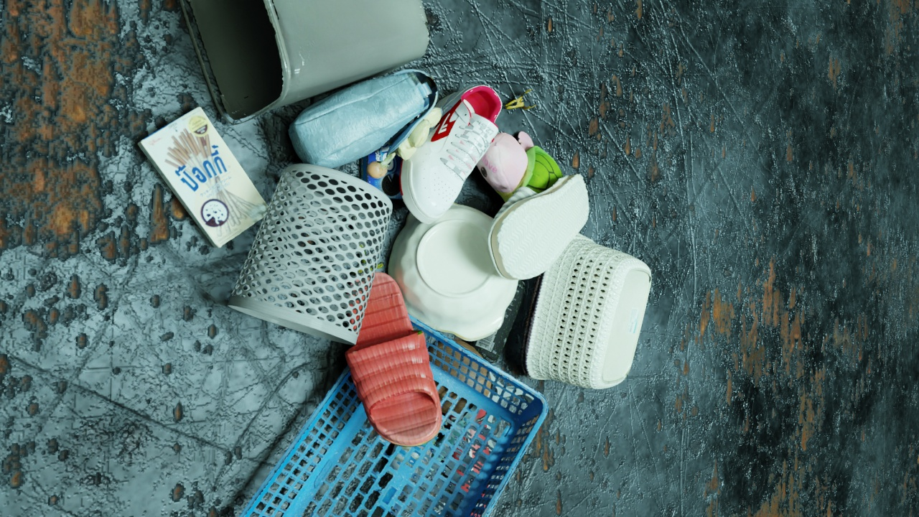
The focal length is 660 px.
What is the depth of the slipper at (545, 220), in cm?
94.7
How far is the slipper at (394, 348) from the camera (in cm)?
84.5
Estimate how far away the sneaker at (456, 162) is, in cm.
90.9
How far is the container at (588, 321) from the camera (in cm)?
104.8
